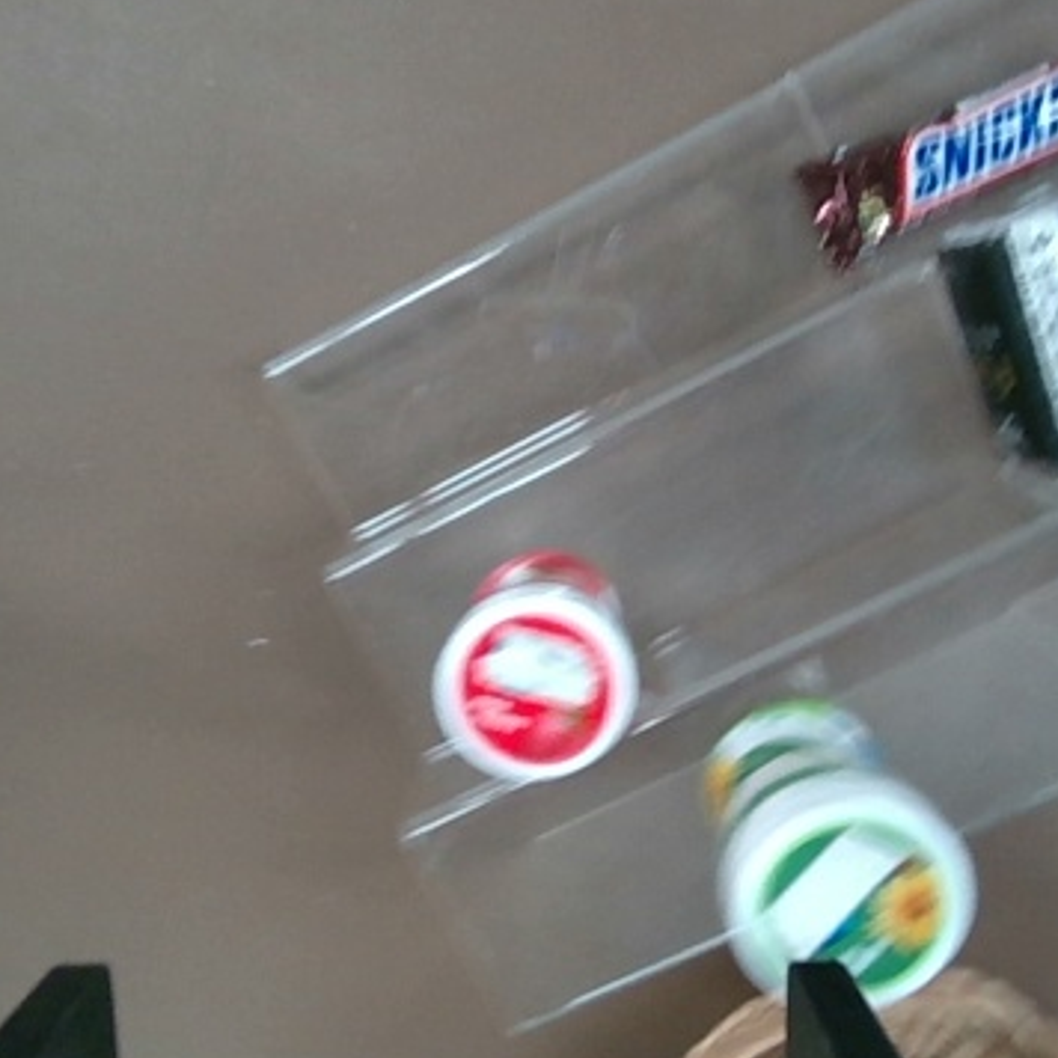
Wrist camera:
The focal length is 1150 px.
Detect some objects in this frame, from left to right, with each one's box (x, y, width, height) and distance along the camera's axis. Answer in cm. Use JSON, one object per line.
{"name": "red and white jar", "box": [431, 550, 208, 232], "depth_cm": 32.4}
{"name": "white bottle", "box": [704, 701, 271, 304], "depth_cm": 26.5}

